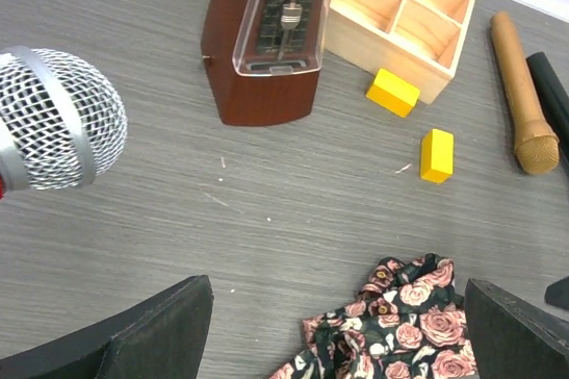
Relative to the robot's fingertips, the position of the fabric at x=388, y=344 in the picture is lower.
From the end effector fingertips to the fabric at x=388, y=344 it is 23.9 cm.
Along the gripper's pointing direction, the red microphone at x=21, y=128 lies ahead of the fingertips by 3.4 cm.
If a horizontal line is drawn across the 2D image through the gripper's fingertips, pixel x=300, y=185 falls above it.
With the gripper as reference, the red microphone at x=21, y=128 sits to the left.
